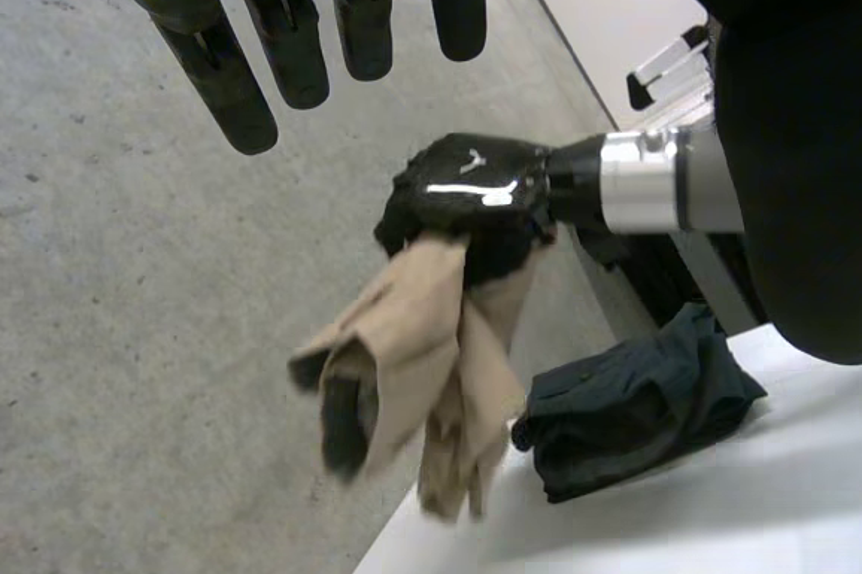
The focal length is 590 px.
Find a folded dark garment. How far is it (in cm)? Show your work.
Location: (633, 418)
Opposite edges: (532, 454), (733, 357)
Span in pixels = √((733 - 532)² + (454 - 357)²) = 223 px
Real span ≈ 21.9 cm
Depth = focal length × real span / span in pixels = 590 × 21.9 / 223 = 57.9 cm
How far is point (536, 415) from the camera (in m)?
0.599
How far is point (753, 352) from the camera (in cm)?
64.1
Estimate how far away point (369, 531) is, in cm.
78.6
